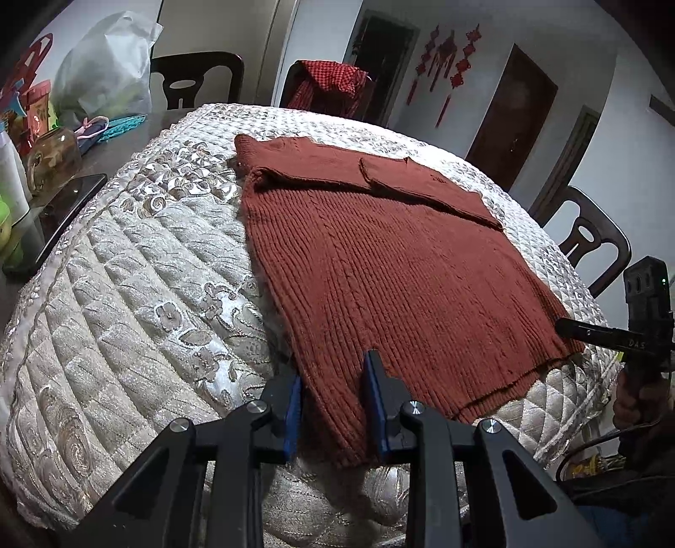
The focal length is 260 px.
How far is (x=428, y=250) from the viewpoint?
218 millimetres

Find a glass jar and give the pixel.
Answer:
[53, 156]

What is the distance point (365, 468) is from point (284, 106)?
1270 millimetres

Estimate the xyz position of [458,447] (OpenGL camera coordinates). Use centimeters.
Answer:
(4.0, -5.0, -6.4)

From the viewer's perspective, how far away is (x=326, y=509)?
8.1 cm

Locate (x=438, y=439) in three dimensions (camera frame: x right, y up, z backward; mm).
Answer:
(31, -44, -63)

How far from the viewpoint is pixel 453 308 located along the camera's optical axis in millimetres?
172

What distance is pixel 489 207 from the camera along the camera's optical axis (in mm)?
409

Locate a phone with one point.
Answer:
(55,219)

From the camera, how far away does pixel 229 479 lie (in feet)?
0.157

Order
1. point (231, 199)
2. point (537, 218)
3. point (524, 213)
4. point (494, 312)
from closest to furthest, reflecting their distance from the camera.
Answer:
point (494, 312)
point (231, 199)
point (524, 213)
point (537, 218)

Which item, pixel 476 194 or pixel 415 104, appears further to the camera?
pixel 415 104

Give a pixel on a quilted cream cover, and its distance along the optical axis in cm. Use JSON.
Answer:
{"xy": [127, 295], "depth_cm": 12.2}

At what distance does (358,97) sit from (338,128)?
648 millimetres

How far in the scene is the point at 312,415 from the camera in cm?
10.8

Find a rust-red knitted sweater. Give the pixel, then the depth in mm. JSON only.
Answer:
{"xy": [380, 261], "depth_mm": 187}

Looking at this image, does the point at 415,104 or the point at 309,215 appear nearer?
the point at 309,215

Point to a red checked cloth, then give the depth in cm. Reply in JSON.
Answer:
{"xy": [329, 84], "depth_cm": 83.5}

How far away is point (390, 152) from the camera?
449mm

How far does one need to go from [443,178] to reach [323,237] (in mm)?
320

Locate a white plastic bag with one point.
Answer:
[106,72]

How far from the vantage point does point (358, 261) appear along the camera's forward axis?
0.181 meters

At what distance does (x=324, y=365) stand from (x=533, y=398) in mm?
166
